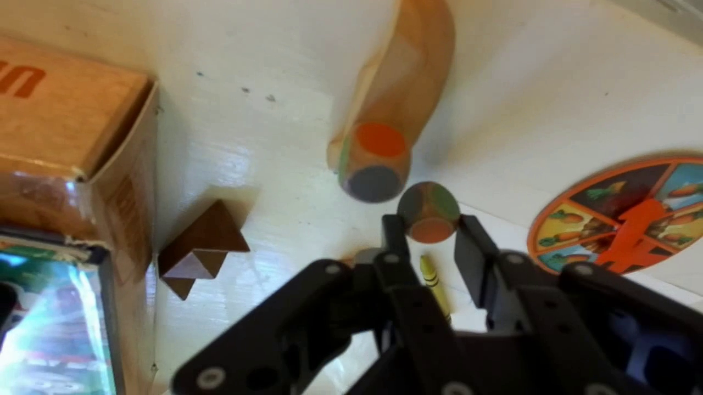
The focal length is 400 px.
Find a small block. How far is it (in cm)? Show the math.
Pixel: (428, 204)
Edges: (415, 184), (443, 240)
Apparent size = √((443 - 415)² + (240 - 184)²) = 63 px
Physical size ≈ 2.5 cm
Distance from the camera = focal length · physical size / apparent size = 400 · 2.5 / 63 = 15.9 cm
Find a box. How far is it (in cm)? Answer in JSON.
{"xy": [66, 105], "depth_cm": 11.5}
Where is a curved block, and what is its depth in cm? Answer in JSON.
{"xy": [425, 66], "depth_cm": 11.4}
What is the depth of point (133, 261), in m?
0.159
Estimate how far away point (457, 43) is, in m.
0.133
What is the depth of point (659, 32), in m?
0.132
